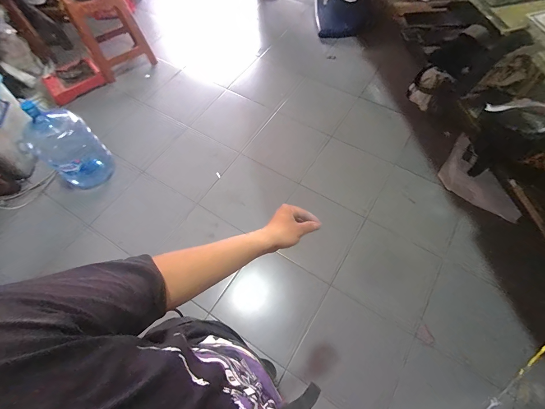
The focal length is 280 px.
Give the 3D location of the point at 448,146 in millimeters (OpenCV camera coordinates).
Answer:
(1030, -342, 1620)

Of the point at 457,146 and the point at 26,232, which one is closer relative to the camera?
the point at 26,232

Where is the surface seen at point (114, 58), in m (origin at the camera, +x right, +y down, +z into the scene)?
(-1.092, -1.011, 1.914)

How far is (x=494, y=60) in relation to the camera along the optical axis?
1402mm

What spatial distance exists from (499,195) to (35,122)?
2281 mm

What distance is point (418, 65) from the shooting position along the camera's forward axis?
1636 mm

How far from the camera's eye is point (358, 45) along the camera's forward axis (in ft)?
6.29

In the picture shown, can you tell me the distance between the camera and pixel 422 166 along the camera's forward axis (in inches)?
65.09

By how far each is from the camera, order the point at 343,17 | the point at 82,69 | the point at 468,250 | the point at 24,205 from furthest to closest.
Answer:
the point at 343,17 → the point at 82,69 → the point at 24,205 → the point at 468,250

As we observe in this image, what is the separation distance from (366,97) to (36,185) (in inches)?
82.17

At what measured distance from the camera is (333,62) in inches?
79.22

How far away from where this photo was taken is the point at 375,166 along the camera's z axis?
5.221 ft

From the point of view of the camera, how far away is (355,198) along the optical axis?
159.3 cm

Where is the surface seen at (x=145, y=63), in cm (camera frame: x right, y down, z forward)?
(-92.4, -102.6, 202.3)

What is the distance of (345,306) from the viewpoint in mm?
1247

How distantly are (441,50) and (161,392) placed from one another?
76.35 inches

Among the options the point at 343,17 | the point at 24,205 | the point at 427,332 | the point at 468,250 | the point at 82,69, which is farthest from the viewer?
the point at 343,17

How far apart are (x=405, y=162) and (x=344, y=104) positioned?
1.920 feet

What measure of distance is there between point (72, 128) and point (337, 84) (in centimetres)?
163.4

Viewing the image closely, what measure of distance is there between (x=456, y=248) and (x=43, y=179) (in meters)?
2.19

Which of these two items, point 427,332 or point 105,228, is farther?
point 105,228

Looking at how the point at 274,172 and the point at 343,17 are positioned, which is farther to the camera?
the point at 343,17

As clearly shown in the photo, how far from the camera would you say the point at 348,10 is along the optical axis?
2.04 m
